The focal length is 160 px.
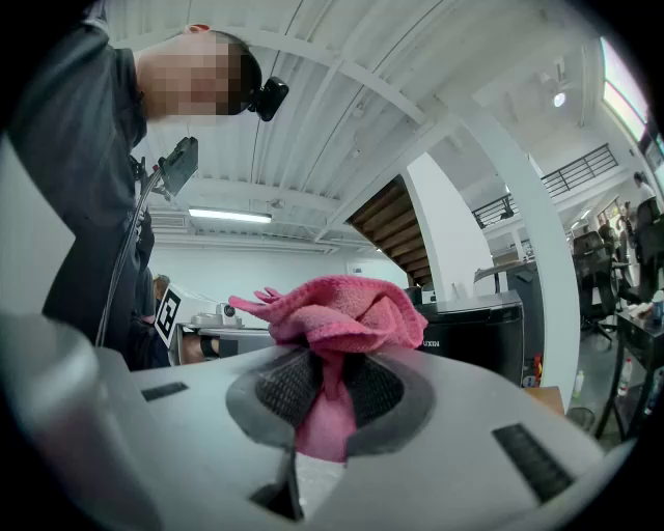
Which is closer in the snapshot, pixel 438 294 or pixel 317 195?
pixel 438 294

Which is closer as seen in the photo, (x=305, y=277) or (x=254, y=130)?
(x=254, y=130)

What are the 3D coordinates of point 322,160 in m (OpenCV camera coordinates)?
(-0.081, -1.251, 1.712)

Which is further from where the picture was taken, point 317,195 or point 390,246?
point 390,246

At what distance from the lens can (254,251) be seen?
3.230m

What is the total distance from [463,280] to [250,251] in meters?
3.706

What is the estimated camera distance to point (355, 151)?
1.556 metres

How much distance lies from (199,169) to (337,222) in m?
2.232

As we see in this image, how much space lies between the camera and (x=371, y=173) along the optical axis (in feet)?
5.686

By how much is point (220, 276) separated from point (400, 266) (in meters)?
3.844

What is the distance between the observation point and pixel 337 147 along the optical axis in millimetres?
1550

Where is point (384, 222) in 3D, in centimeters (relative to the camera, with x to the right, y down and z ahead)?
(99.3, -72.2, 266.9)

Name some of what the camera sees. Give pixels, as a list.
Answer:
- pink cloth (341, 310)

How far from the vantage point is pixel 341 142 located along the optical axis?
1.485 m

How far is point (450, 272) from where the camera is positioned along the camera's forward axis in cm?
135.4

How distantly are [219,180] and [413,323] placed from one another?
2.477 m

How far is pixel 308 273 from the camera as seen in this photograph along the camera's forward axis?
3688 millimetres

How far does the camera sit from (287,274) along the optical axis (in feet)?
11.316
